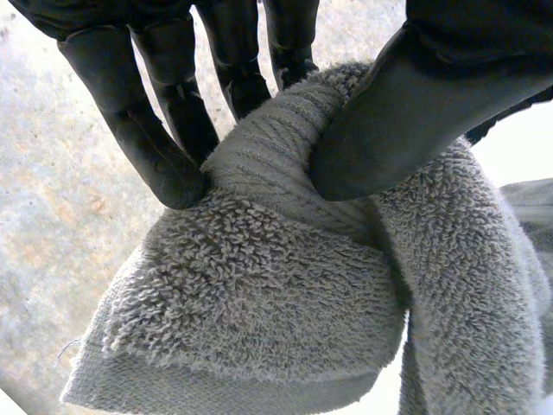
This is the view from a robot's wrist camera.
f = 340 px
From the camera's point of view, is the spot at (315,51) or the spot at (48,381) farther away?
spot at (315,51)
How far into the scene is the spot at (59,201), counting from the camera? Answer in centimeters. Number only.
65.4
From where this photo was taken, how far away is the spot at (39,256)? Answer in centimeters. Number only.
63.6
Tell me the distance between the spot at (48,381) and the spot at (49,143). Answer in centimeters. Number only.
45.0
